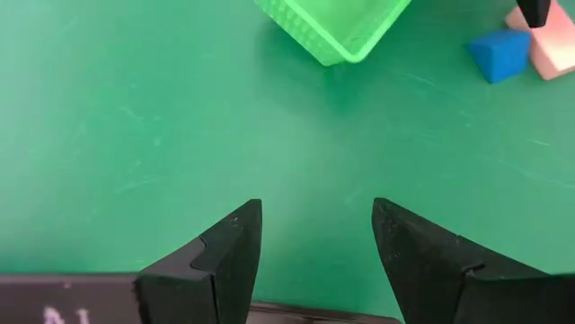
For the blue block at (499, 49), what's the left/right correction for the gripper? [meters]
0.14 meters right.
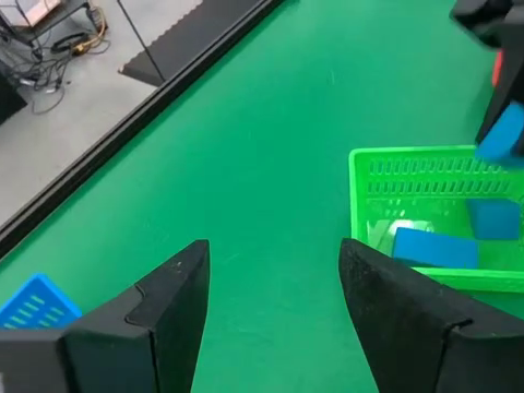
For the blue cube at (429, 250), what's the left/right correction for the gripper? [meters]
0.14 meters right.
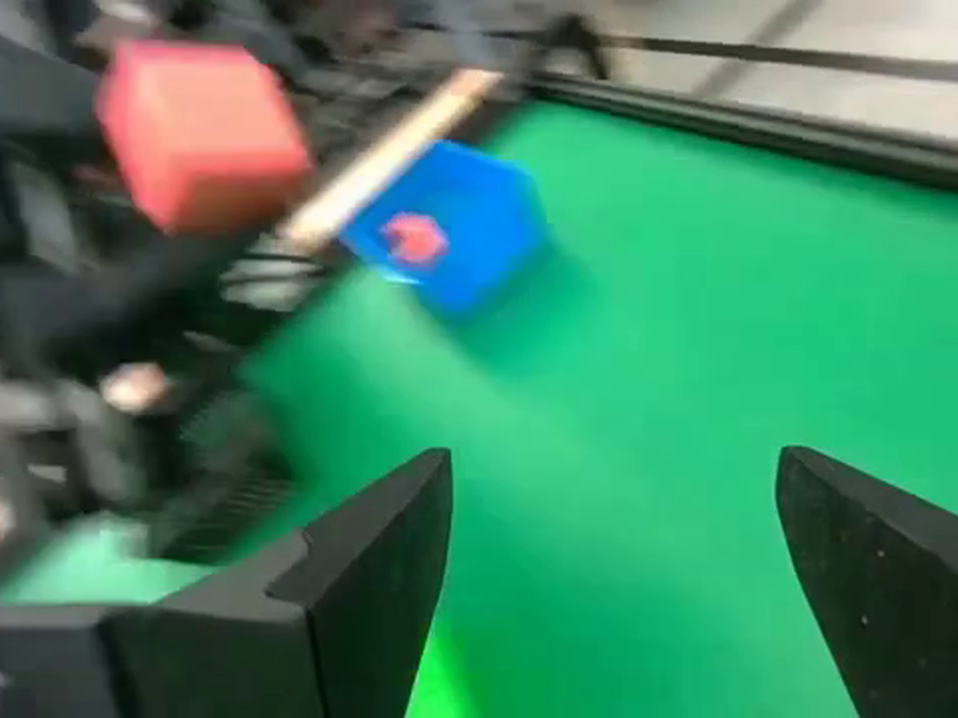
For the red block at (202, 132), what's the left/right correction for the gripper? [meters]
0.09 meters left.
